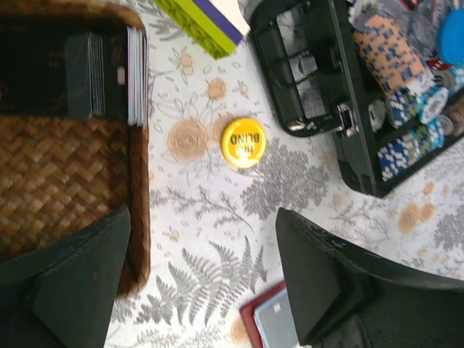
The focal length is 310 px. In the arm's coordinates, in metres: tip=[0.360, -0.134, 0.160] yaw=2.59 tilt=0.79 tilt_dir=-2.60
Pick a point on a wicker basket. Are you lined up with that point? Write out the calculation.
Wicker basket: at (11, 179)
Where the gripper would land if it went straight down: (138, 169)
Error right in the picture ≈ -0.099 m
Error up in the picture ≈ -0.001 m
Picture right, in the arm's axes = (cos(yaw), sin(yaw)) = (cos(2.59), sin(2.59)) = (-0.852, 0.524)
Picture up, in the arm's axes = (-sin(yaw), cos(yaw)) = (-0.524, -0.852)
Move = error right × picture right + error up × picture up = -0.099 × (-0.852, 0.524) + (-0.001) × (-0.524, -0.852) = (0.085, -0.051) m
New position = tip + move = (0.360, -0.134) + (0.085, -0.051) = (0.445, -0.185) m
Length of the move = √(0.085² + (-0.051)²) = 0.099 m
Lined up (within 0.02 m)? 0.099 ≥ 0.02, so no
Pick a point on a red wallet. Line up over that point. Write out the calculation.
Red wallet: at (246, 311)
Where the gripper would land if it went straight down: (138, 169)
Error right in the picture ≈ 0.118 m
Error up in the picture ≈ -0.176 m
Picture right, in the arm's axes = (cos(yaw), sin(yaw)) = (cos(2.59), sin(2.59)) = (-0.852, 0.524)
Picture up, in the arm's axes = (-sin(yaw), cos(yaw)) = (-0.524, -0.852)
Move = error right × picture right + error up × picture up = 0.118 × (-0.852, 0.524) + (-0.176) × (-0.524, -0.852) = (-0.008, 0.212) m
New position = tip + move = (0.360, -0.134) + (-0.008, 0.212) = (0.352, 0.078) m
Length of the move = √((-0.008)² + 0.212²) = 0.212 m
Lined up already (within 0.02 m)? 0.212 ≥ 0.02, so no
